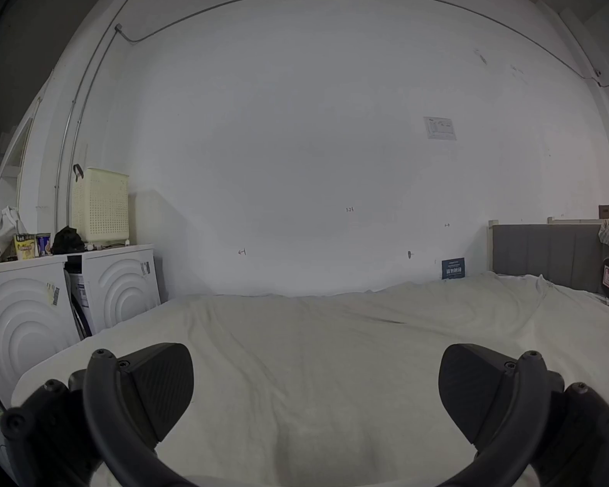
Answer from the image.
Quick one: the surface at (261,379) or the surface at (414,387), which is farther out from the camera? Answer: the surface at (261,379)
Please identify which of the surface at (360,330) and the surface at (177,155) is nearest the camera. Answer: the surface at (360,330)
Estimate how far from the lens the surface at (352,379) is. Roughly is fine. Answer: 437 millimeters
Quick sanity check: the surface at (147,124) more than 3000 millimeters out from the camera? (yes/no) Answer: no
At what distance from the camera does the surface at (335,178) appear? Roughly is fine. Answer: 1196 millimeters
